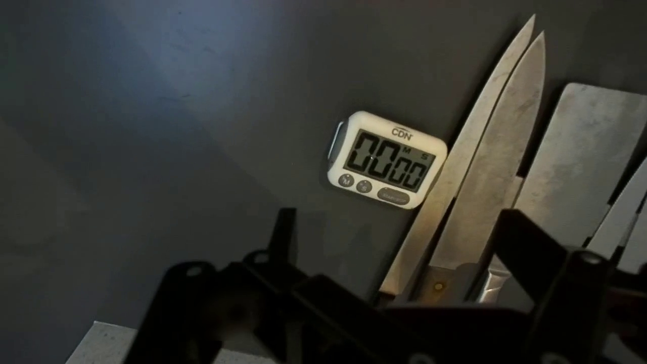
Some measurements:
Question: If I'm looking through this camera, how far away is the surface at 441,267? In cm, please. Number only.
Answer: 34.1

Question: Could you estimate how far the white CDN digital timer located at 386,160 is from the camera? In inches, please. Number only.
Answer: 11.0

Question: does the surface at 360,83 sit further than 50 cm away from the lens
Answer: No.

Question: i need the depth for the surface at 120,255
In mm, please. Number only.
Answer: 339

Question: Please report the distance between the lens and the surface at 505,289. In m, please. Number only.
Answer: 0.351

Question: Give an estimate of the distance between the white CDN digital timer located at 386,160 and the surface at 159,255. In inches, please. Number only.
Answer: 8.8

